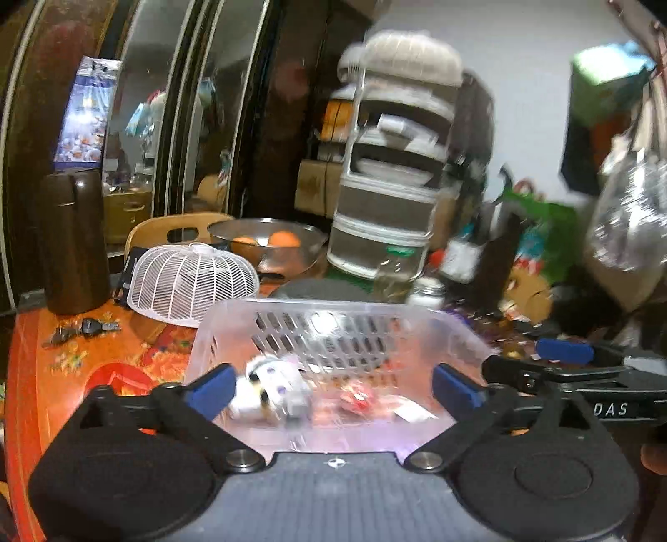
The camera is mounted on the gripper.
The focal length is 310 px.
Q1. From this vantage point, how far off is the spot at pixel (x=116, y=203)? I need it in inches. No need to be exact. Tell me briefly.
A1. Close to 42 inches.

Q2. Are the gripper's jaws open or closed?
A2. The gripper's jaws are open.

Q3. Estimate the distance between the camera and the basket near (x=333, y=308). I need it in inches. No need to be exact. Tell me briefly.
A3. The basket near (x=333, y=308) sits about 14 inches away.

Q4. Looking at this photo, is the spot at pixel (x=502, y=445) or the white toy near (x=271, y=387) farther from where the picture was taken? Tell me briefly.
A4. I'd go with the white toy near (x=271, y=387).

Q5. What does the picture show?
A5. A black gripper with blue pads faces a clear plastic basket of small items on a cluttered orange table, with a metal bowl, a white mesh dome and stacked tiers behind it.

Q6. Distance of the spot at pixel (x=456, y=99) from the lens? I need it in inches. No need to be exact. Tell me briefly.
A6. Approximately 22 inches.

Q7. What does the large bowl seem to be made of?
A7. Shiny metal

